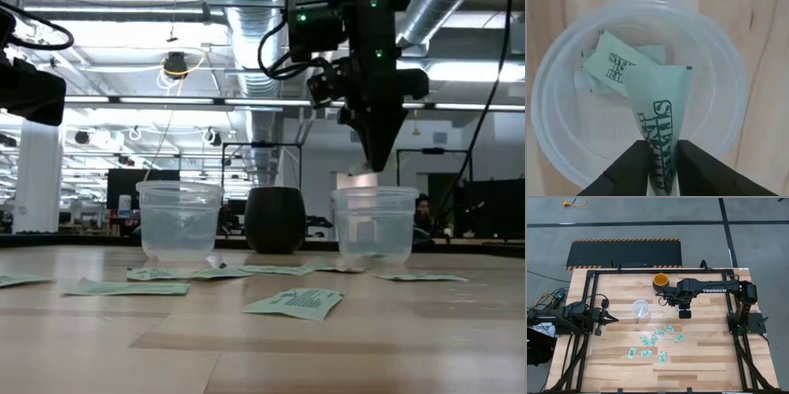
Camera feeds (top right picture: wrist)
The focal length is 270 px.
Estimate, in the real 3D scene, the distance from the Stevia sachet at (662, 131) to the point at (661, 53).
roughly 12.0 centimetres
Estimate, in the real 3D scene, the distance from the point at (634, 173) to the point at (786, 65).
roughly 20.9 centimetres
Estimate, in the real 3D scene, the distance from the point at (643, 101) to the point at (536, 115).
roughly 5.8 centimetres
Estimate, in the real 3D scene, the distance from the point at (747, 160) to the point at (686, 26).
roughly 18.5 centimetres
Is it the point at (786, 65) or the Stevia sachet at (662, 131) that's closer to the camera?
the Stevia sachet at (662, 131)
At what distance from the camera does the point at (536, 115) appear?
roughly 12.4 centimetres
